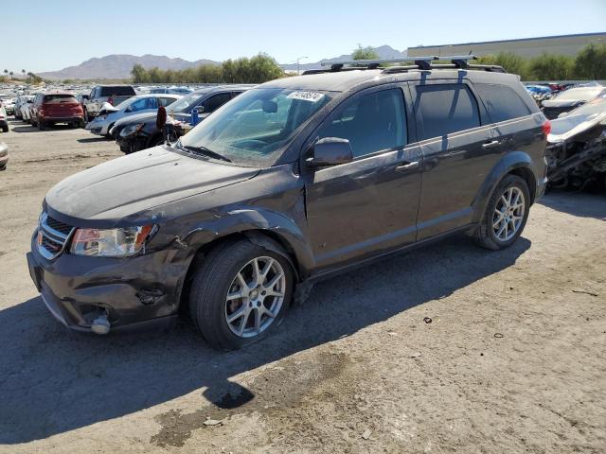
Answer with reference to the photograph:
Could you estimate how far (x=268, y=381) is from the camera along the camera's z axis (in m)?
3.22

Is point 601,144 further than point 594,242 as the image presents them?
Yes

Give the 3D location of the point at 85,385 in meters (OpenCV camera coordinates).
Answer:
(-1.35, 0.98, 3.21)

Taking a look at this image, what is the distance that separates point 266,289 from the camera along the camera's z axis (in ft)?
12.1

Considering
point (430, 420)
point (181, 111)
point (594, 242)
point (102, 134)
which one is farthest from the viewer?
point (102, 134)

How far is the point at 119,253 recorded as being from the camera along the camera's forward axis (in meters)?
3.17

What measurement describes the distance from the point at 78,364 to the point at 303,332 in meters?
1.56

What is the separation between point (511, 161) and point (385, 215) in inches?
68.5

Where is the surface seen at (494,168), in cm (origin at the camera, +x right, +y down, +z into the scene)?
(186, -56, 500)

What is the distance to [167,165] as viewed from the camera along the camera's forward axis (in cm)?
396

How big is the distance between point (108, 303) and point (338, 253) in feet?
5.61

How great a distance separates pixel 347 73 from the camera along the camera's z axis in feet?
14.7

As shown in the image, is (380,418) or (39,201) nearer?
(380,418)

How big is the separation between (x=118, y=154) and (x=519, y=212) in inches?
432

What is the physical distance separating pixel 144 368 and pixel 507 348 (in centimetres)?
247

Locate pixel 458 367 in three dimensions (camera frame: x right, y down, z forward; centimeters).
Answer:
(101, 91, 335)

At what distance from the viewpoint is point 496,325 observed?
390cm

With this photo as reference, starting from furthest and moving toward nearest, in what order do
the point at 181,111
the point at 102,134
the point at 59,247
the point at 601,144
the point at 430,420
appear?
the point at 102,134 → the point at 181,111 → the point at 601,144 → the point at 59,247 → the point at 430,420

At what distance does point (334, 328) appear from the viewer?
12.8 feet

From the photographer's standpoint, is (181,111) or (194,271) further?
(181,111)

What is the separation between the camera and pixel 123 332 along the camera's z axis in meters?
3.28

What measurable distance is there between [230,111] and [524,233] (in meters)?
3.77

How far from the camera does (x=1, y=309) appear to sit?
4.20 meters
